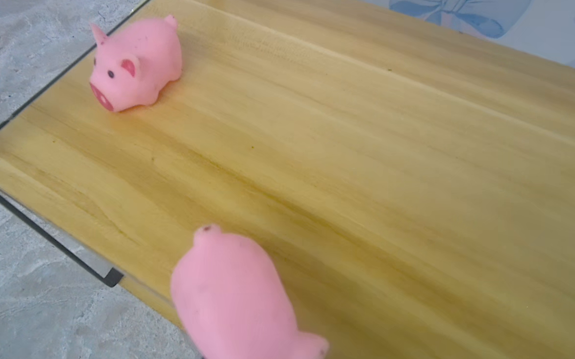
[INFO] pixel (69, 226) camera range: 0.12 m
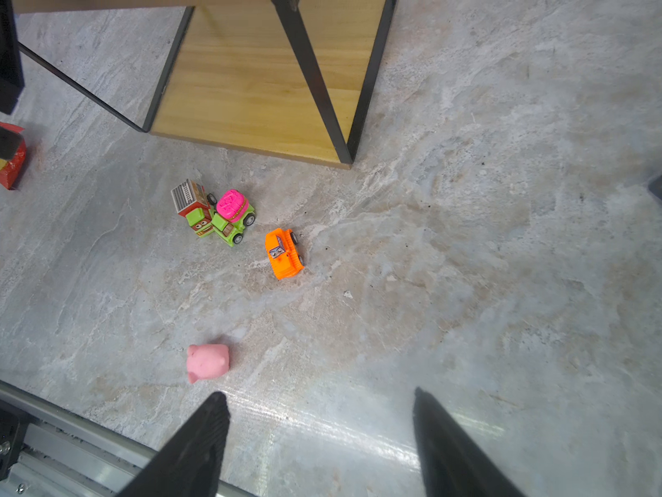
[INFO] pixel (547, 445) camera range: 0.21 m
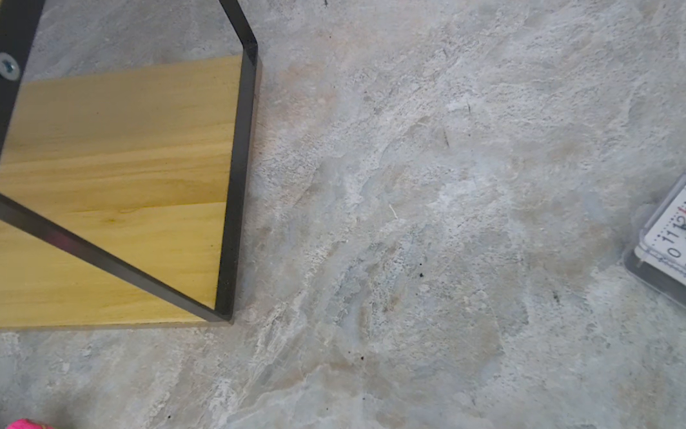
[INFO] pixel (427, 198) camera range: 0.28 m
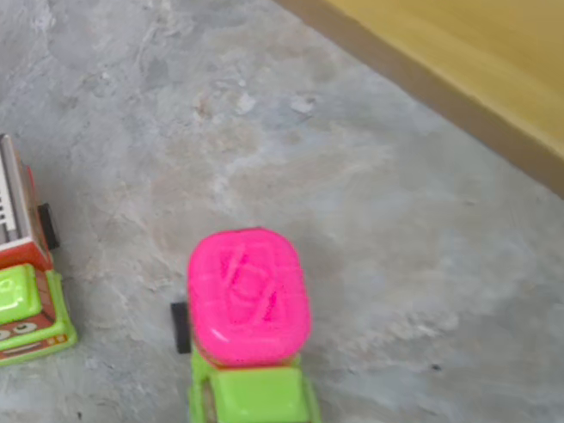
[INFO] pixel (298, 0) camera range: 0.20 m
